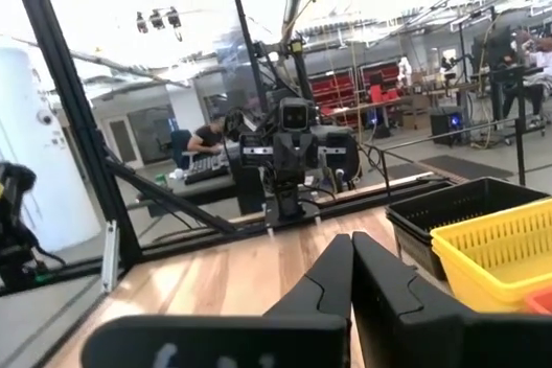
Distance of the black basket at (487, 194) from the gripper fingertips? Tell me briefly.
Estimated at 16.3 in.
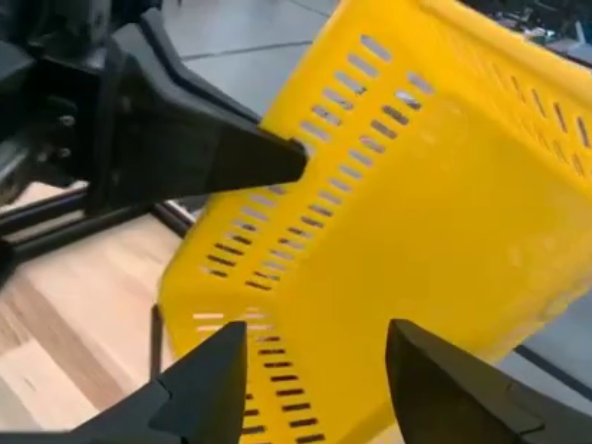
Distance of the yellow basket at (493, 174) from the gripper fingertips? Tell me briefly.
Estimated at 3.9 in.
